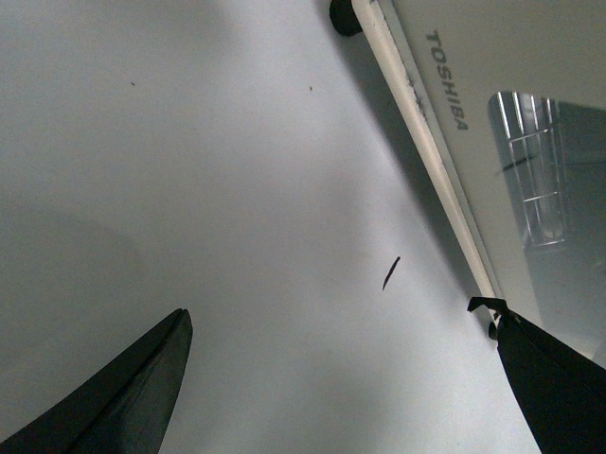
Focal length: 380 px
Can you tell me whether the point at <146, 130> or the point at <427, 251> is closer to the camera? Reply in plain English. The point at <146, 130>, I think.
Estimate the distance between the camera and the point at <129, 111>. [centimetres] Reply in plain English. It's about 10.4 cm away.
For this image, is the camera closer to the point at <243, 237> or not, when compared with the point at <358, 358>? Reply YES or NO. YES
